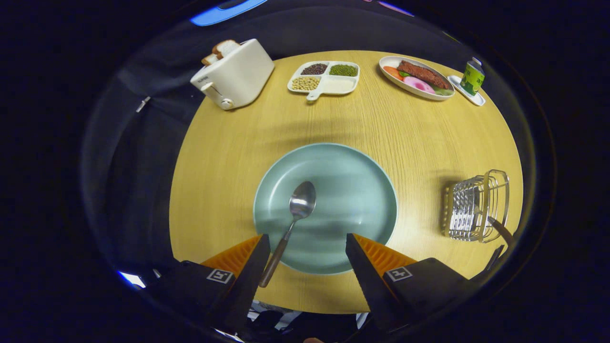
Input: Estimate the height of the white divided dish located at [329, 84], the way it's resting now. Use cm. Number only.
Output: 2.2
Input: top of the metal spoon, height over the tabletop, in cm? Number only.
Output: 3.6
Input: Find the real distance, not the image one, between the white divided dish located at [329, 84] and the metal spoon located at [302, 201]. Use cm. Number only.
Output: 27.5
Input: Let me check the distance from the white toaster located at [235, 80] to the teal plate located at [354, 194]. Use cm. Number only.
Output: 34.7
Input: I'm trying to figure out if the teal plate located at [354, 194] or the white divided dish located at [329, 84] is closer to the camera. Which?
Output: teal plate
